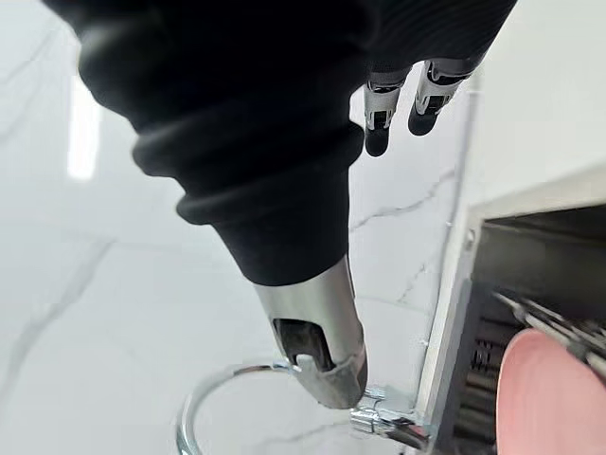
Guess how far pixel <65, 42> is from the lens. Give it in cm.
58.2 cm.

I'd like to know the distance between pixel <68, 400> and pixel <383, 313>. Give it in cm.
61.5 cm.

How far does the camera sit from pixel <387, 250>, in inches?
20.9 in.

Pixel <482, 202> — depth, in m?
0.397 m.

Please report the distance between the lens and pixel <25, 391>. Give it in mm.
538 mm.

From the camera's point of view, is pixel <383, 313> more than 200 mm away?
Yes.

